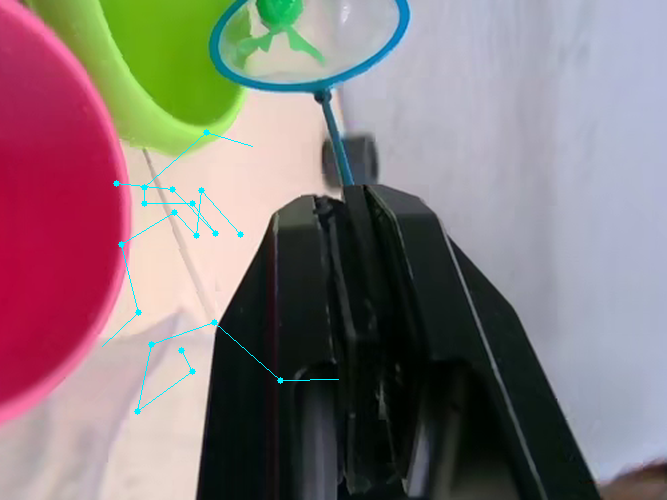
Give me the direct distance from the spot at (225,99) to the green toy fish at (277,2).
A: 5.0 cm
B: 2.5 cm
A: 5.0 cm

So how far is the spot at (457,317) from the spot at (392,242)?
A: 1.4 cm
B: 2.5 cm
A: 1.4 cm

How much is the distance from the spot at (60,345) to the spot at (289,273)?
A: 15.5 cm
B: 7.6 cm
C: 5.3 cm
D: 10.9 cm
D: 10.9 cm

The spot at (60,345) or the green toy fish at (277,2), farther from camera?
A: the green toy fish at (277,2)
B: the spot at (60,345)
A: the green toy fish at (277,2)

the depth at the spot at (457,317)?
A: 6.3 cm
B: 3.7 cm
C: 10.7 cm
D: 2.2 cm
A: 6.3 cm

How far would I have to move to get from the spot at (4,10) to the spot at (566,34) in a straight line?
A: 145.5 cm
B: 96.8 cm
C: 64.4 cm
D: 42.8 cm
C: 64.4 cm

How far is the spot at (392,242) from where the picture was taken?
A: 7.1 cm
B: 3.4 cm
A: 7.1 cm

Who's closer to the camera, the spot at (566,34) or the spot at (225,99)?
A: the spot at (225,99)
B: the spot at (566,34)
A: the spot at (225,99)

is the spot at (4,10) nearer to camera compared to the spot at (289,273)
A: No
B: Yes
A: No

